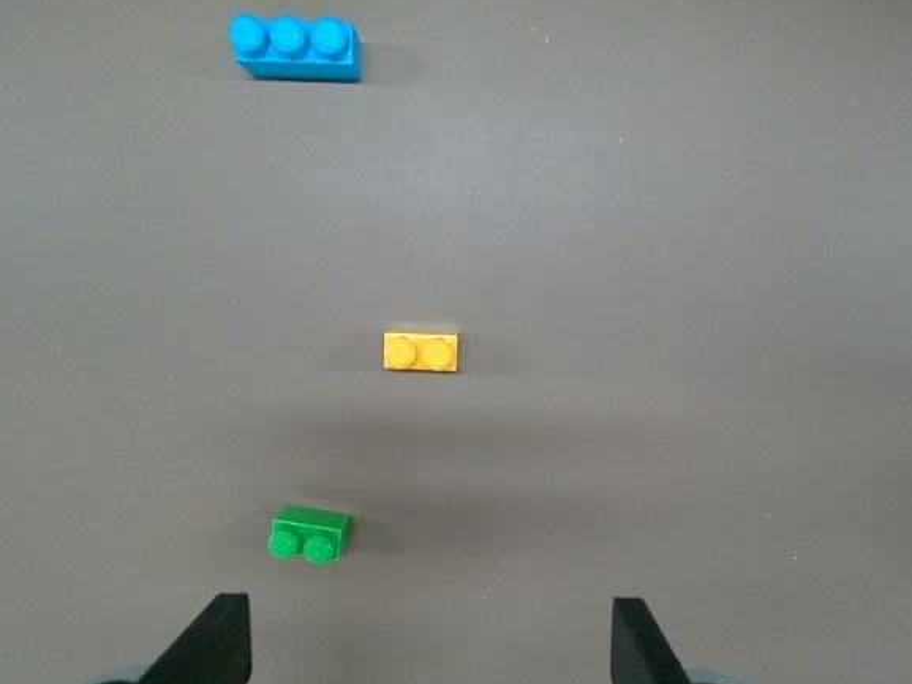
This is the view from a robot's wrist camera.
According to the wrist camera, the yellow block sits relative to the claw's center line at 5.3 cm up.
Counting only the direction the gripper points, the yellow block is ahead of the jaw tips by 36.4 cm.
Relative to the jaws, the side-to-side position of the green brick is 13.2 cm left.
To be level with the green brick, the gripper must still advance 36.7 cm.
